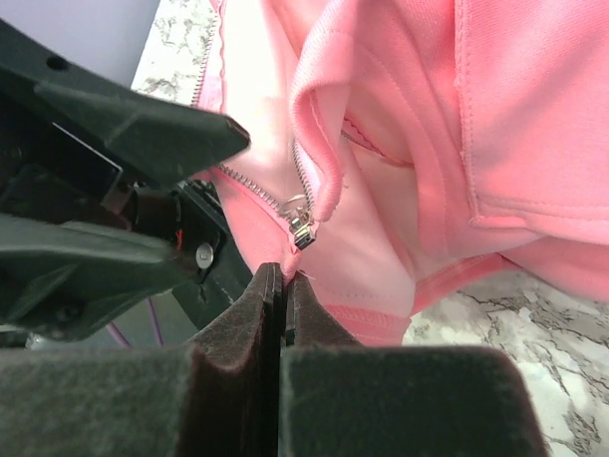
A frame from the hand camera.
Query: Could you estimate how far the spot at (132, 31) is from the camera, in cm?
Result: Approx. 61 centimeters
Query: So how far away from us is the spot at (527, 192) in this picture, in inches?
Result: Approx. 6 inches
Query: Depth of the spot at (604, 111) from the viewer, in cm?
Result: Approx. 13 centimeters
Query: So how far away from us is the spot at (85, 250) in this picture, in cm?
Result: Approx. 11 centimeters
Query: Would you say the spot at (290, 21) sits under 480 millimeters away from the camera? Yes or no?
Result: Yes
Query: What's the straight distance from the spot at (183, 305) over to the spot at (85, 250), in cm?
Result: Approx. 37 centimeters
